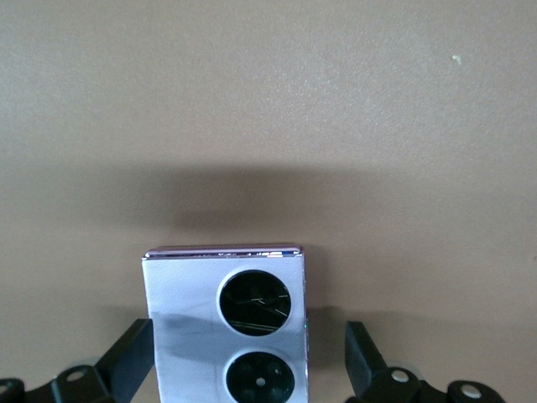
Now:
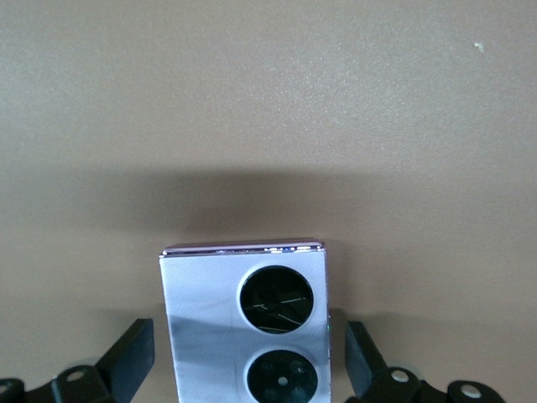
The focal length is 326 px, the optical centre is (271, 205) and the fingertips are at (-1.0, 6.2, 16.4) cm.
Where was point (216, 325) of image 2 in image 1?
[196, 326]
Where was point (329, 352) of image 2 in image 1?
[306, 354]
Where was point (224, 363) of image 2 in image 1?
[204, 364]
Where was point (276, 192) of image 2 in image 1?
[258, 197]
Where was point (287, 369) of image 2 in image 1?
[265, 371]
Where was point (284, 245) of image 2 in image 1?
[263, 250]
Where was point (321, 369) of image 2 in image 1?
[298, 371]
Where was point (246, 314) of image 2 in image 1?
[226, 316]
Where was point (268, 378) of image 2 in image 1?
[247, 378]
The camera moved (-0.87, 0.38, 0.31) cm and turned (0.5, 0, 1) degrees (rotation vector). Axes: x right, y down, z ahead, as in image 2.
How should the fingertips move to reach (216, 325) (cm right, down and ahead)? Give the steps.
In image 1: (196, 326)
Lens distortion: small
Without the rotation = (196, 326) rotated by (-0.5, 0, -1) degrees = (198, 331)
Disparity in x = 198 - 216 = -18 px
Pixels from centre = 198 - 271 = -73 px
Depth = (focal length * move right - pixels from centre * move ahead) / disparity = (326 * (-0.87) - (-73) * 0.31) / (-18) = (-283.62 - (-22.63)) / (-18) = -260.99 / (-18) = 14.5 cm
Right of the camera = (x - centre x) * depth / focal length = (216 - 271) * 14.5 / 326 = -2.4 cm
Down from the camera = (y - centre y) * depth / focal length = (325 - 205) * 14.5 / 326 = 5.3 cm
From the fingertips = (right, down, depth) - fingertips = (-2.4, 5.3, 14.5) - (-1.0, 6.2, 16.4) = (-1.4, -0.9, -1.9) cm
Between the fingers? maybe
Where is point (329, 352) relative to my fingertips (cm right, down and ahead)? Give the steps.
In image 1: (306, 354)
Lens distortion: small
Without the rotation = (306, 354) rotated by (-0.5, 0, -1) degrees = (309, 357)
Disparity in x = 309 - 329 = -20 px
Pixels from centre = 309 - 271 = 38 px
Depth = (focal length * move right - pixels from centre * move ahead) / disparity = (326 * (-0.87) - 38 * 0.31) / (-20) = (-283.62 - 11.78) / (-20) = -295.4 / (-20) = 14.8 cm
Right of the camera = (x - centre x) * depth / focal length = (329 - 271) * 14.8 / 326 = 2.6 cm
Down from the camera = (y - centre y) * depth / focal length = (352 - 205) * 14.8 / 326 = 6.7 cm
From the fingertips = (right, down, depth) - fingertips = (2.6, 6.7, 14.8) - (-1.0, 6.2, 16.4) = (3.6, 0.5, -1.6) cm
Between the fingers? maybe
